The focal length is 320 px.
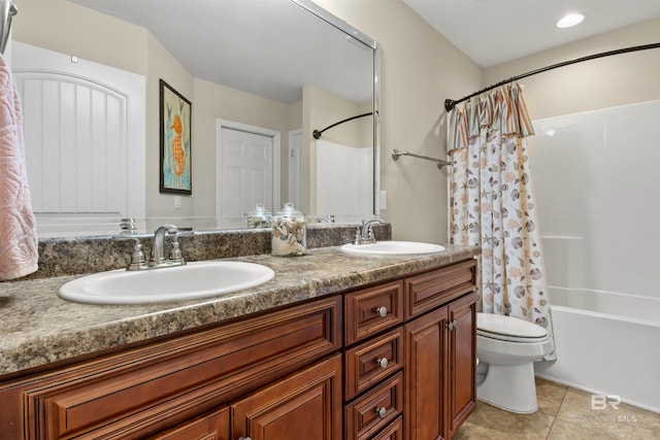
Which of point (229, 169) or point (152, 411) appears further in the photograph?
point (229, 169)

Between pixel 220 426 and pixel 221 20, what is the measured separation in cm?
130

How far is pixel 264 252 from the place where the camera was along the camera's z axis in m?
1.27

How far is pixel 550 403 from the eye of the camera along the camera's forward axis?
6.10 feet

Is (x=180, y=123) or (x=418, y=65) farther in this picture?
(x=418, y=65)

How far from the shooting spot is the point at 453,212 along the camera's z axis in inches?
94.5

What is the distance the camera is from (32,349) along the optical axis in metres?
0.42

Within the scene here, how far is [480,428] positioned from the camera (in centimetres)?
166

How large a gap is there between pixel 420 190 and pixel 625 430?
1.63 m

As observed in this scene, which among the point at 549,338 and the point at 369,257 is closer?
the point at 369,257

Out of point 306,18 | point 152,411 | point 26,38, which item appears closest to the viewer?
point 152,411

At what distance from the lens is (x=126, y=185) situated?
3.25ft

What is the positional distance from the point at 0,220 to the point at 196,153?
636 millimetres

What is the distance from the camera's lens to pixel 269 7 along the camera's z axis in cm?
134

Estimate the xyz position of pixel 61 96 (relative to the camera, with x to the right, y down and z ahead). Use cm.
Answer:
(-72, -33, 87)

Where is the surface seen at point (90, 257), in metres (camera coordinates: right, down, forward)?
(-0.66, 0.10, 0.90)

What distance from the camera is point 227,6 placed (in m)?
1.21

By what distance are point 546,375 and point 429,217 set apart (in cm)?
126

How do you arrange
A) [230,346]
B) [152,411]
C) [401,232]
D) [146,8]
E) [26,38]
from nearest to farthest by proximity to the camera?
[152,411], [230,346], [26,38], [146,8], [401,232]

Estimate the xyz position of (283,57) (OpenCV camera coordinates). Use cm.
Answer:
(-21, -72, 143)

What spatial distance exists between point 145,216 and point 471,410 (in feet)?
5.27

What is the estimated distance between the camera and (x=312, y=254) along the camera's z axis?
1.30 m

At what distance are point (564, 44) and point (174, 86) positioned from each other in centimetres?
286
